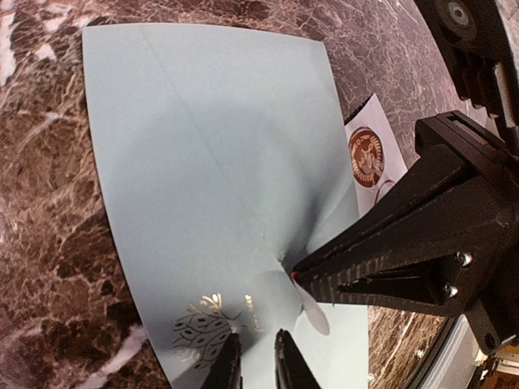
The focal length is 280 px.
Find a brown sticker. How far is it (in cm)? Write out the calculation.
Position in the image: (366, 151)
Endpoints: (362, 127), (372, 187)
Span in the image = sqrt((372 - 362)**2 + (187 - 127)**2) = 61 px
True span ~ 3.3 cm
Depth = focal length * true span / span in the image = 280 * 3.3 / 61 = 15.1 cm
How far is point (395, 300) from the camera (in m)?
0.10
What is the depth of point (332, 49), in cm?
13.0
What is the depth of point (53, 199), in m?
0.07
